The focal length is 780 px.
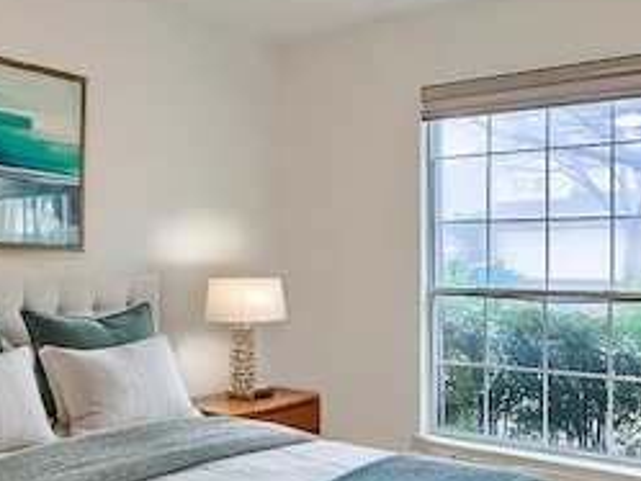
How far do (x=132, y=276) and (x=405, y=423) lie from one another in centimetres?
169

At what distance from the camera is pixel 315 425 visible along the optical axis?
419 cm

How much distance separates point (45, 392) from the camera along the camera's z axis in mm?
3033

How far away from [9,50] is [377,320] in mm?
2362

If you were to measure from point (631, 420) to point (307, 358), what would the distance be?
1798mm

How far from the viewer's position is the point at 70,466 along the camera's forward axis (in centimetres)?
232

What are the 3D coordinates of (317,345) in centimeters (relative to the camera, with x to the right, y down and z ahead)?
(-2, 63, 466)

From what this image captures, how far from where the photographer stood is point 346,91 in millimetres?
4586

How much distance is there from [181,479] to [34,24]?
86.1 inches

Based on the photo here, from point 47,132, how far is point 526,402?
271 centimetres

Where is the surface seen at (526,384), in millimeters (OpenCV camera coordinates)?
(1049, 745, 4092)

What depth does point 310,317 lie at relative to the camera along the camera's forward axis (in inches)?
185

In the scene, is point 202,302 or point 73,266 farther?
point 202,302

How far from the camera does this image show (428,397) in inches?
170

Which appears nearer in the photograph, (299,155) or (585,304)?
(585,304)

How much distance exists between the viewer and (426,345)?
4308 mm

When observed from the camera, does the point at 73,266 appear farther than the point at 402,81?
No

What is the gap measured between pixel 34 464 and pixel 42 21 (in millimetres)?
2062

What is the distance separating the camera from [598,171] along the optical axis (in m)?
3.90

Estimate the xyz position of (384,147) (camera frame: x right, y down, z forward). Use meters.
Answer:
(0.35, -0.51, 4.43)

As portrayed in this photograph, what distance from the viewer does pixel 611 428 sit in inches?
152
